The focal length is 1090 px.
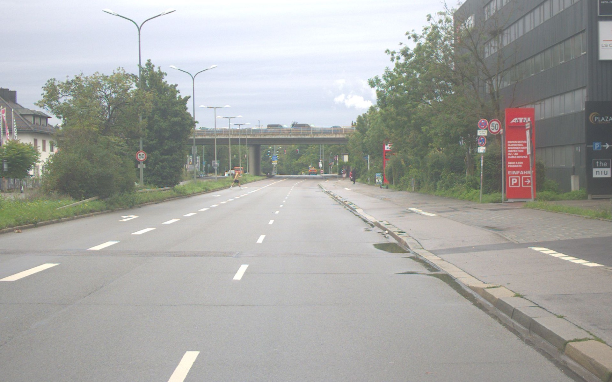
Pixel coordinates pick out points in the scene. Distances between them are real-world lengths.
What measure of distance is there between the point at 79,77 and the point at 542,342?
41367 mm

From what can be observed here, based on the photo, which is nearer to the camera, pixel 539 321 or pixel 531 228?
pixel 539 321

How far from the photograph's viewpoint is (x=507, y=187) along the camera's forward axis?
148 ft

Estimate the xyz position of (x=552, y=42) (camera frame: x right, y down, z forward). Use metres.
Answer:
(11.29, -6.52, 49.54)

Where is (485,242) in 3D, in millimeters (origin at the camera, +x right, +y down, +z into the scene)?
(3678, 1110, 22091)

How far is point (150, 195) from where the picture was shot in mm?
50245

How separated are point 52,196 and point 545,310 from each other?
98.1ft

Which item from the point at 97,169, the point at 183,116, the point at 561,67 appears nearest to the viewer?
the point at 97,169

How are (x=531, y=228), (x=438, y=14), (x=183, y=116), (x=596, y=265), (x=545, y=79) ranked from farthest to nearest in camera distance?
(x=183, y=116), (x=438, y=14), (x=545, y=79), (x=531, y=228), (x=596, y=265)

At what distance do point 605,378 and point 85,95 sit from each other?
4075 cm

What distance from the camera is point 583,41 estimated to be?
44271mm

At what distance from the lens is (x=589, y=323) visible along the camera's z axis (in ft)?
33.2

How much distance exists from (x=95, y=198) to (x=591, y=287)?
28922 mm

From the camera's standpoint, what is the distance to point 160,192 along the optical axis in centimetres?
5564

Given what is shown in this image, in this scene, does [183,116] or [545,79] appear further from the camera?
[183,116]

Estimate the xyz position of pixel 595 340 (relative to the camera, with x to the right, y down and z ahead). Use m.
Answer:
(2.47, 1.29, 9.25)

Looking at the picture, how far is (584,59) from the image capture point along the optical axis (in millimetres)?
44053

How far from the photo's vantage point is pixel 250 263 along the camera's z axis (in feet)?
60.8

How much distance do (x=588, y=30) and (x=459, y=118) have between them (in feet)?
35.0

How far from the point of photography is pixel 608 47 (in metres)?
41.6

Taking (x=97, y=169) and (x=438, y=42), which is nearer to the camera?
(x=97, y=169)

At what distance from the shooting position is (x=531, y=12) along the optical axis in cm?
5463

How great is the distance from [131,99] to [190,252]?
28.3 m
